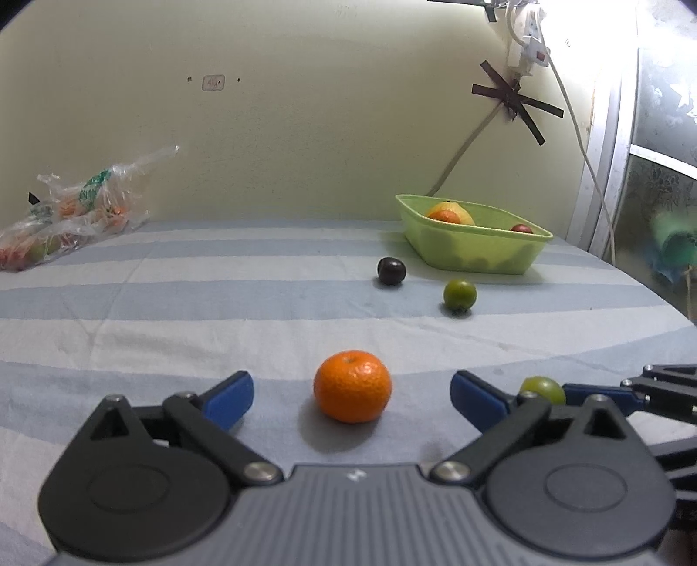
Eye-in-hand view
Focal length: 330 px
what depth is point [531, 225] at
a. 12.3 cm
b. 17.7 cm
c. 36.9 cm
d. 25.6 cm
c
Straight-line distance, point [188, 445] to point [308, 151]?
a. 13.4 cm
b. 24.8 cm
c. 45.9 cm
c
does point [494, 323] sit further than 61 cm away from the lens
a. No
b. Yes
a
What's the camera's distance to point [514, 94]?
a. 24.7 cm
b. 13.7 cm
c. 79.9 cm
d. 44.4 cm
d
